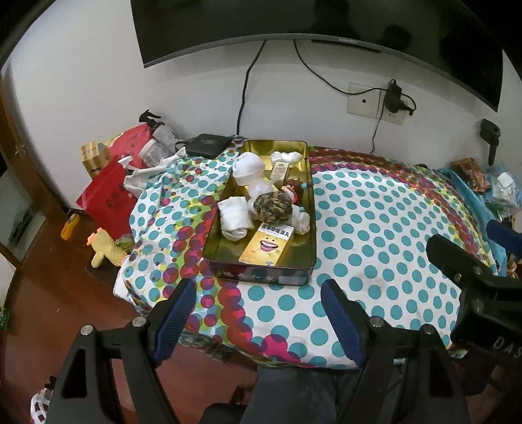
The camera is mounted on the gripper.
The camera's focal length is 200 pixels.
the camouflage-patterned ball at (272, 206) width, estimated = 2.2 inches
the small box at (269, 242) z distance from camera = 11.7 inches
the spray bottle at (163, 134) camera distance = 21.1 inches
